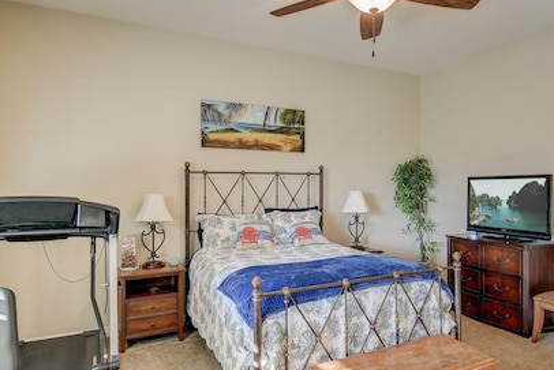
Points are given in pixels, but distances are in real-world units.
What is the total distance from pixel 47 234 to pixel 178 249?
219cm

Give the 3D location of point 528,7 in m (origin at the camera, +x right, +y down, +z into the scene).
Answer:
(2.28, -1.61, 3.36)

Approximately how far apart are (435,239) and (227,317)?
3601mm

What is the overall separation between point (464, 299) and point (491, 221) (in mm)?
925

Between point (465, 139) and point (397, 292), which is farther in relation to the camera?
point (465, 139)

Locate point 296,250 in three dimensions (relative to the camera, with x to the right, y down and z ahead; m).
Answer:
(0.21, 0.65, 3.91)

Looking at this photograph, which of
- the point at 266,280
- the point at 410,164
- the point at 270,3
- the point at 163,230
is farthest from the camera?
the point at 410,164

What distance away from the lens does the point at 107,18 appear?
4144 mm

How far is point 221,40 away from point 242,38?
0.79 feet

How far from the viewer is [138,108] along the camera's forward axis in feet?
14.0

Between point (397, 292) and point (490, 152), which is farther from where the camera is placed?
point (490, 152)

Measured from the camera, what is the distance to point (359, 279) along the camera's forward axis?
103 inches

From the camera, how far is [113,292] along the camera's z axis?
2.39 metres

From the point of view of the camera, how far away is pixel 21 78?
3909 mm

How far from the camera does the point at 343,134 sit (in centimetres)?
517

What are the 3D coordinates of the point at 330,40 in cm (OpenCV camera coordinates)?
(62, -160, 440)

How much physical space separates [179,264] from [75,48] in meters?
2.28

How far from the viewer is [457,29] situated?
392 cm

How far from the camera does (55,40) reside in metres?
4.00

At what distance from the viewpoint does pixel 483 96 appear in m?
4.60

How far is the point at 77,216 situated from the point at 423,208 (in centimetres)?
446

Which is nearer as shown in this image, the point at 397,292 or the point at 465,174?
the point at 397,292

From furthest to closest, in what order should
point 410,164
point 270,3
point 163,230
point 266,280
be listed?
point 410,164 → point 163,230 → point 270,3 → point 266,280
